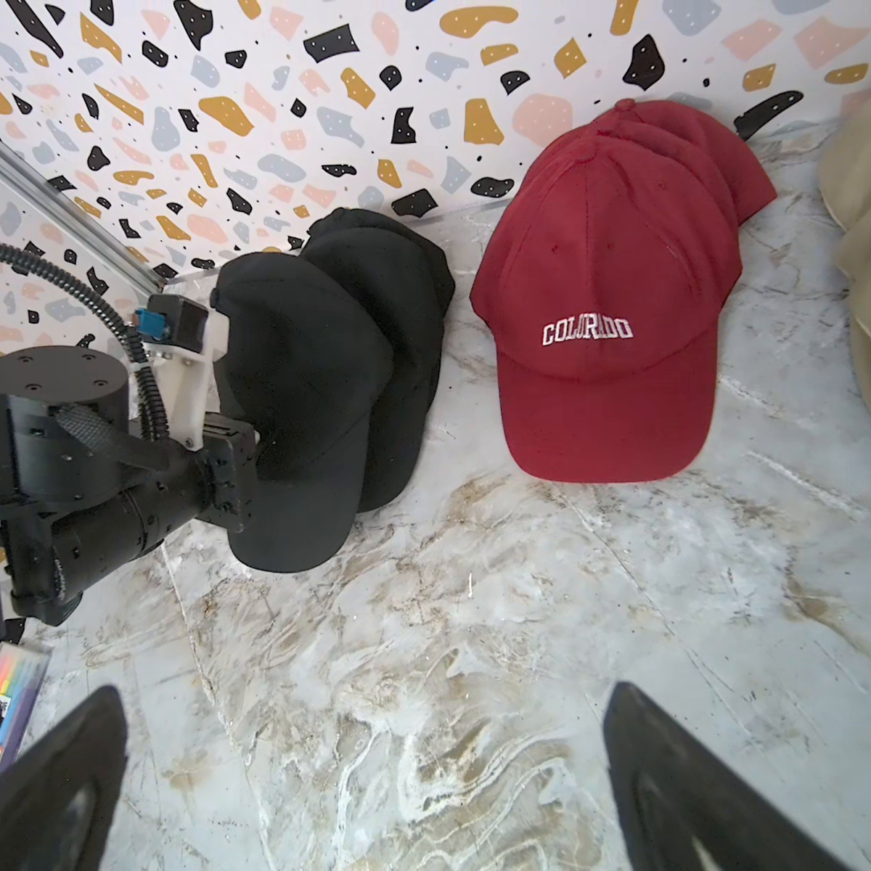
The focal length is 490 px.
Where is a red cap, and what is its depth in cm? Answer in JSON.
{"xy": [606, 279], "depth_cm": 36.4}
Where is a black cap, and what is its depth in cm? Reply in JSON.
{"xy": [306, 364], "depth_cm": 41.6}
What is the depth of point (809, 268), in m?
0.37
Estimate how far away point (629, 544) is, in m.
0.36
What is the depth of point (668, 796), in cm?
7.6
